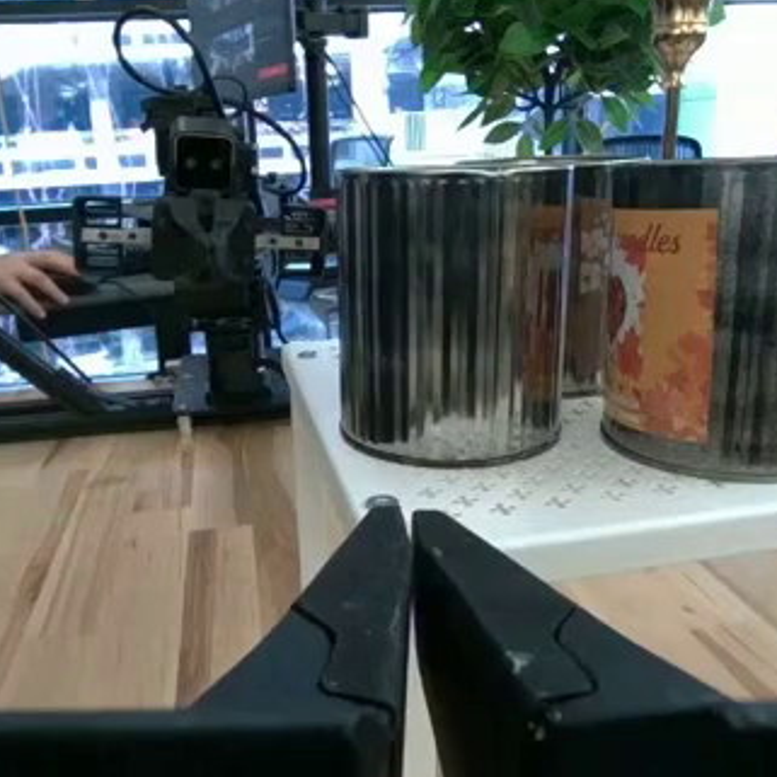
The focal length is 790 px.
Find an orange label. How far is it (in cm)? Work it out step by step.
Pixel: (664, 240)
Opposite edges: (655, 435), (666, 212)
Apparent size = sqrt((666 - 655)**2 + (435 - 212)**2) = 223 px
Physical size ~ 6.5 cm
Distance from the camera = focal length * physical size / apparent size = 790 * 6.5 / 223 = 23.0 cm
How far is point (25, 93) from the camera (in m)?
3.218
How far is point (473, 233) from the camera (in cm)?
21.8
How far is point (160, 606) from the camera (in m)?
0.460
